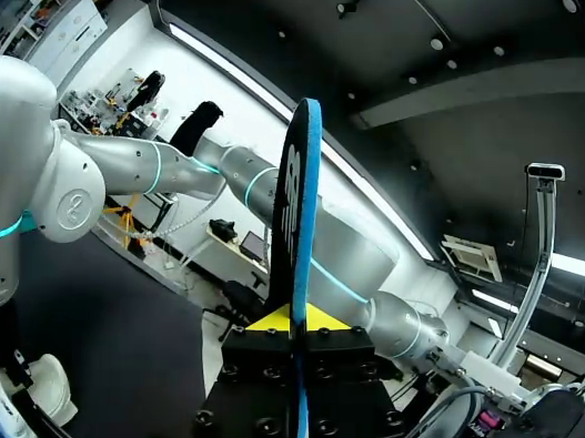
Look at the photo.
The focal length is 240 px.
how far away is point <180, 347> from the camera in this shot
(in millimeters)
575 mm
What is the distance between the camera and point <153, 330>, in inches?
21.7 in
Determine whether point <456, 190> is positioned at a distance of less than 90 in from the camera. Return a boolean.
false
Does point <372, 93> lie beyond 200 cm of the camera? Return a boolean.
true
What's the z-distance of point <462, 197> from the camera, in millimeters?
2946 mm
